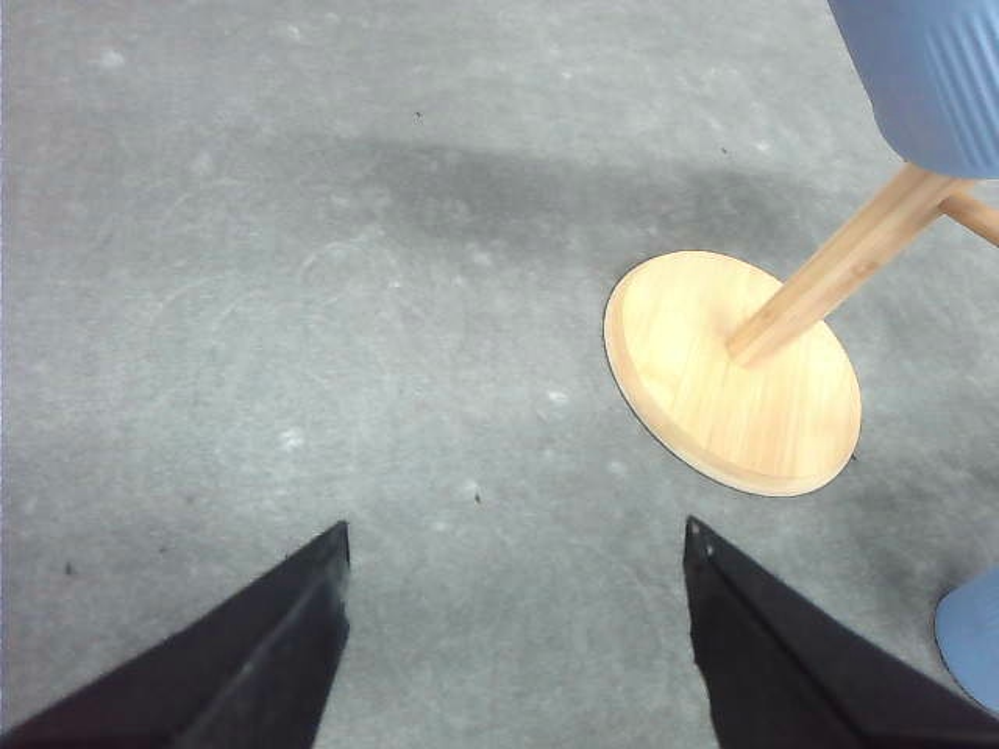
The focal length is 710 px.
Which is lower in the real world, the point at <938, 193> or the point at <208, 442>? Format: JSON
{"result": "point at <208, 442>"}
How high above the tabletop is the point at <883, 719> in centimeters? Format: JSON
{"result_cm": 21.5}
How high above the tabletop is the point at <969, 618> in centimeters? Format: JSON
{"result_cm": 2.0}
